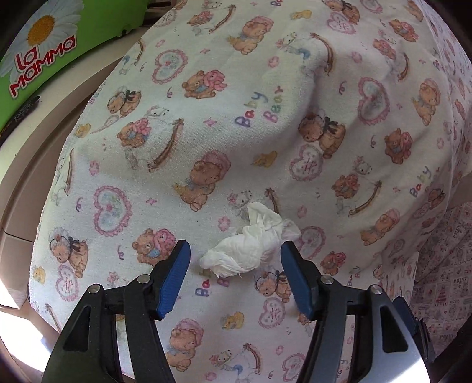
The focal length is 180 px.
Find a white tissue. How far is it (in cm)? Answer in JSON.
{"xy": [239, 253], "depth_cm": 11.7}
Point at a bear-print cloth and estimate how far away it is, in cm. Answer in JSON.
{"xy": [330, 113], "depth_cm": 10.3}
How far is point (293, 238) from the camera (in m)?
0.146
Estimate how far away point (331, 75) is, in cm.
8.8
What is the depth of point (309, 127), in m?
0.111
